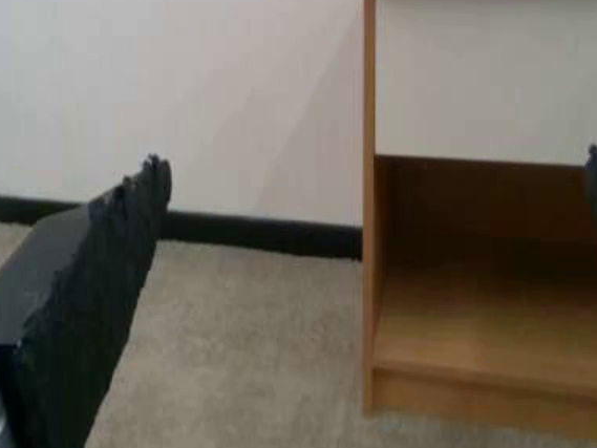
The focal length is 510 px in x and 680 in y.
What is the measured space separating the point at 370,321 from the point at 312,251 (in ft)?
1.159

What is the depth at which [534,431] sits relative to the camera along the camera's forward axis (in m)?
0.629

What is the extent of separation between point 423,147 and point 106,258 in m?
0.477

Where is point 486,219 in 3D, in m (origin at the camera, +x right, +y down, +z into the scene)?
(0.322, -0.006, 0.856)

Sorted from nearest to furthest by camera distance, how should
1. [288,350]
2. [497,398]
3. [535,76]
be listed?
1. [535,76]
2. [497,398]
3. [288,350]

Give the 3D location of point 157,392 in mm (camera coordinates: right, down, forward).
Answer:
(-194, 175, 742)

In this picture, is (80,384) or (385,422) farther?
(385,422)

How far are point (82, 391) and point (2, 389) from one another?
0.046 ft

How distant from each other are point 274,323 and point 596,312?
18.74 inches

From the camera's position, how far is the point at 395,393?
667 millimetres

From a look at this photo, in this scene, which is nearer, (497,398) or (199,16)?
(497,398)

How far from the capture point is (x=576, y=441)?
0.614 m

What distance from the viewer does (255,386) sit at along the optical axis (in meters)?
0.737

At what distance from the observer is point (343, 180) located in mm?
924

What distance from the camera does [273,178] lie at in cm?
96.2

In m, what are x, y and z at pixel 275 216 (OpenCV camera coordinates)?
(-0.042, -0.012, 0.989)

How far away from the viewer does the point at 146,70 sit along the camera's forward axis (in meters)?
0.954

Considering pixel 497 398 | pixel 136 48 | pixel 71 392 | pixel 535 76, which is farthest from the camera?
pixel 136 48

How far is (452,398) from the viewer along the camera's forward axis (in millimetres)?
645

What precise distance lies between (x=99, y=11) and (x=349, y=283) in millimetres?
583

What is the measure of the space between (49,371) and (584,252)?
34.49 inches

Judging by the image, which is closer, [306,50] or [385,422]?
[385,422]

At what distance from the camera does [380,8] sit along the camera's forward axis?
50.0 centimetres
